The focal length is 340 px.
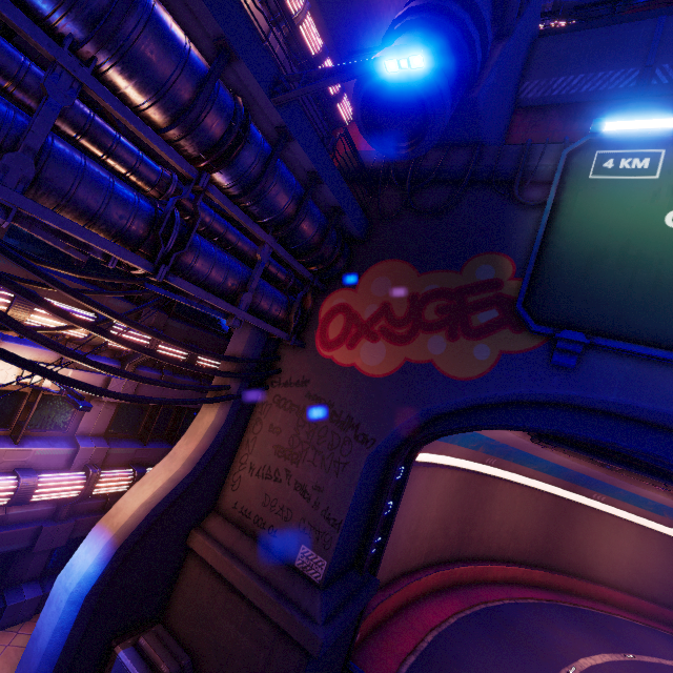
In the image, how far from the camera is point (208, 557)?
10391 mm

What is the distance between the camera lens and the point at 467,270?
33.5ft

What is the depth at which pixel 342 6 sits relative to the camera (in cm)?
1933

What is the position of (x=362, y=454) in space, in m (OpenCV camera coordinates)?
(0.76, 3.51, 9.98)

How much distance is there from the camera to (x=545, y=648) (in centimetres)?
1989

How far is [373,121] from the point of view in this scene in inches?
375

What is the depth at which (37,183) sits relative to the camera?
528 cm

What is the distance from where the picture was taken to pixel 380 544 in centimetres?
1339

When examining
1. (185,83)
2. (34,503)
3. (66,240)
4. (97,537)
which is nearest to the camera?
(185,83)

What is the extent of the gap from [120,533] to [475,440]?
1856 cm

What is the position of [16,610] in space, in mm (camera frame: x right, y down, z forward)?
(-9434, 8071, 9914)

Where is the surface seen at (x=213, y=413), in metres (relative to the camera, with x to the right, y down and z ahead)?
(-3.88, 2.45, 10.66)

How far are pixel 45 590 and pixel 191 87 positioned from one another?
14.9 meters

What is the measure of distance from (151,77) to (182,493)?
10.4 meters

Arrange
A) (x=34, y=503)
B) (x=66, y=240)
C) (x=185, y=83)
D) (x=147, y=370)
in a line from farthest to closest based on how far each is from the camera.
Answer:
(x=147, y=370)
(x=34, y=503)
(x=66, y=240)
(x=185, y=83)

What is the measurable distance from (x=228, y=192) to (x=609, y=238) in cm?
935

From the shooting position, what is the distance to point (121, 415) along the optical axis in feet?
39.4

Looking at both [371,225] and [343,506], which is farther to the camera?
[371,225]

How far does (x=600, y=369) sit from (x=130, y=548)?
1278 cm

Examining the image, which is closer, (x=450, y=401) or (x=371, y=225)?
(x=450, y=401)

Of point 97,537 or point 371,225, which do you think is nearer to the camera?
point 97,537

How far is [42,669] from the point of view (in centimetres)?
788

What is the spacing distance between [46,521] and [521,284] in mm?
15757
